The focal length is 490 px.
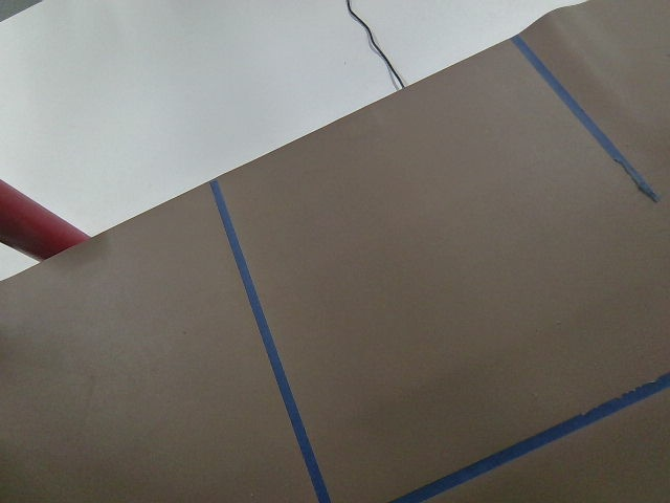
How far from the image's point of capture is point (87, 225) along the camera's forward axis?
74.8 cm

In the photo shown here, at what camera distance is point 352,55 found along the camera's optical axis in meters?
0.763

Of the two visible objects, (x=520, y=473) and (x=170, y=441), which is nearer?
(x=520, y=473)

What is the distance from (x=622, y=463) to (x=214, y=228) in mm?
456

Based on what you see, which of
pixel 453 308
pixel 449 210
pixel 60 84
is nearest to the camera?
pixel 453 308

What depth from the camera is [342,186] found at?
1.805 ft

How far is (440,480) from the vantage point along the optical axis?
1.367ft

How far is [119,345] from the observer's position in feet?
1.735

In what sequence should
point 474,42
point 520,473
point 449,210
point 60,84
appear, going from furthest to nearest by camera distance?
point 60,84
point 474,42
point 449,210
point 520,473

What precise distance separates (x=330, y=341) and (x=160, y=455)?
7.80 inches

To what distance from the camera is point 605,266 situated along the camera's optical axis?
458mm

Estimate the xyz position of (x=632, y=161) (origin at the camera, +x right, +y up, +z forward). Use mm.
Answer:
(302, 94, 493)

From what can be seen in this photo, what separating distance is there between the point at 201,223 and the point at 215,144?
0.763 ft

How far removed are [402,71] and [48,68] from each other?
26.14 inches

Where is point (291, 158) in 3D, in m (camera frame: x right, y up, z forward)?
(-0.052, 0.114, 0.579)

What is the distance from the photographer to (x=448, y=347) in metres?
0.458

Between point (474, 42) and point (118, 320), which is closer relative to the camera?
point (118, 320)

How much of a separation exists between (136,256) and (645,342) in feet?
1.737

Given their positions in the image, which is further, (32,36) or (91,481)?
(32,36)

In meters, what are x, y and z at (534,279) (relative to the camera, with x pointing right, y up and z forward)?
(0.191, -0.024, 0.467)

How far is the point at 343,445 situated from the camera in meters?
0.443

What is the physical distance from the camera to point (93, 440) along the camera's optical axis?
1.616 ft

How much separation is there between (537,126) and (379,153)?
0.174 m
